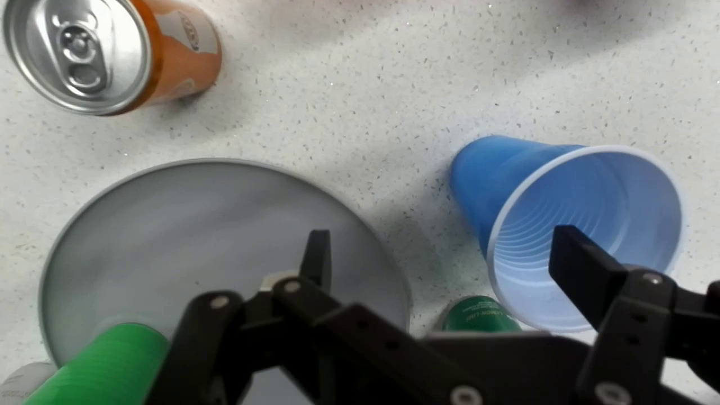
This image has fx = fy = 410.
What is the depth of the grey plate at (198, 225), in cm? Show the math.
Physical span: about 23.1 cm
Edges: (44, 271), (375, 236)
Apparent span = sqrt((375 - 44)^2 + (271 - 236)^2) = 333 px
Depth = focal length * physical span / apparent span = 410 * 23.1 / 333 = 28.4 cm
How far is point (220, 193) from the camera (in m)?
0.28
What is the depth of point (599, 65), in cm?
27.5
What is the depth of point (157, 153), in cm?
27.3
